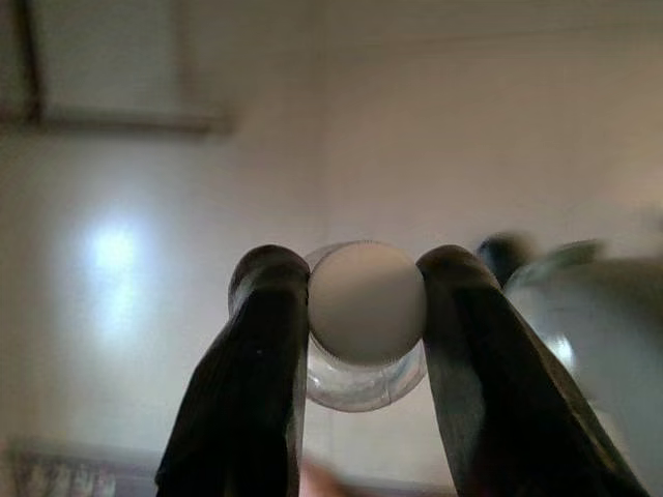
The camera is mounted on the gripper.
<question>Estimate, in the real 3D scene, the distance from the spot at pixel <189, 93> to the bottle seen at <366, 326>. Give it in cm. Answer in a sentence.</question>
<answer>From the spot at pixel <189, 93> to the bottle seen at <366, 326> it is 78.2 centimeters.</answer>
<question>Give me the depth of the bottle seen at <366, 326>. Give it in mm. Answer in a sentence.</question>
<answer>The estimated depth of the bottle seen at <366, 326> from the camera is 87 millimeters.</answer>
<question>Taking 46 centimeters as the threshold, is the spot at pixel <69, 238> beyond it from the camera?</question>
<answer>Yes</answer>
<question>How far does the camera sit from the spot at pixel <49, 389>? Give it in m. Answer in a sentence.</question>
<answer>In this image, the depth of the spot at pixel <49, 389> is roughly 0.846 meters.</answer>
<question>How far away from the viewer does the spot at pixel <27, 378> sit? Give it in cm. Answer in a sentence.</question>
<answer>The range from the camera to the spot at pixel <27, 378> is 85.8 centimeters.</answer>
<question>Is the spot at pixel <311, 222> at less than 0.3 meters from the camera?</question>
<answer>No</answer>
